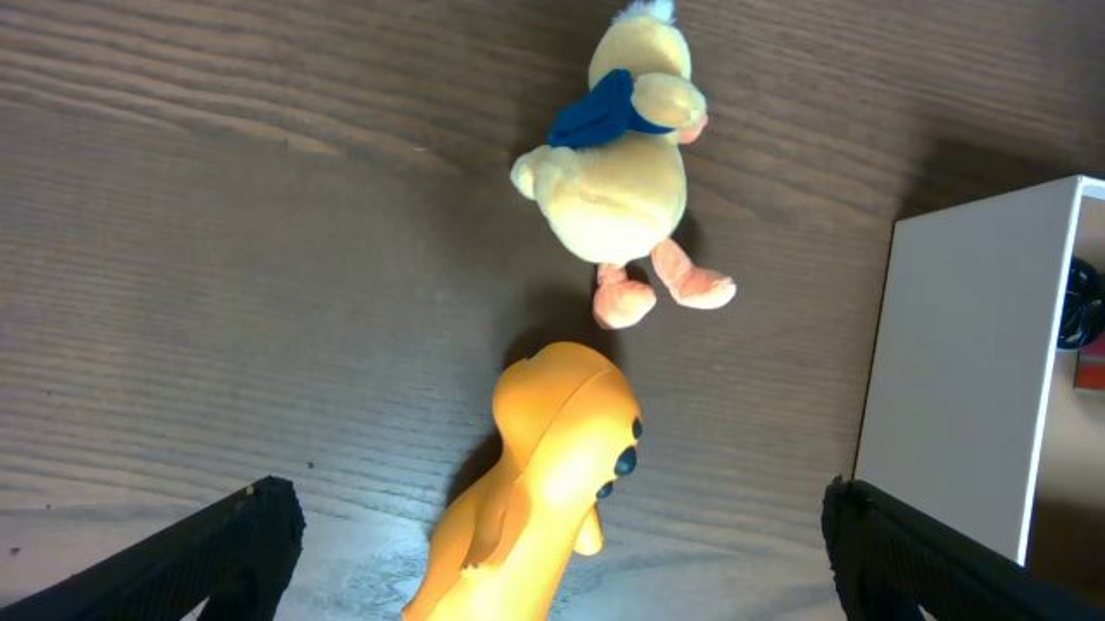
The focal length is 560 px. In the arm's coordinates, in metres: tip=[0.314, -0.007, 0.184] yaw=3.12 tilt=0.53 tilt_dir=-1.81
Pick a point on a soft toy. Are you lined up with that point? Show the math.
Soft toy: at (605, 180)
Spot straight below the gripper: (510, 409)
Gap right in the picture ≈ 0.037 m
Gap up in the picture ≈ 0.097 m
Picture right, in the arm's axes = (cos(yaw), sin(yaw)) = (cos(3.12), sin(3.12)) = (-1.000, 0.022)
Picture up, in the arm's axes = (-sin(yaw), cos(yaw)) = (-0.022, -1.000)
Move = gap right × picture right + gap up × picture up = 0.037 × (-1.000, 0.022) + 0.097 × (-0.022, -1.000) = (-0.039, -0.096) m
Goal = tip + move = (0.314, -0.007) + (-0.039, -0.096) = (0.275, -0.103) m
Distance to move = √((-0.039)² + (-0.096)²) = 0.104 m
Lined up (within 0.02 m)? 0.104 ≥ 0.02, so no
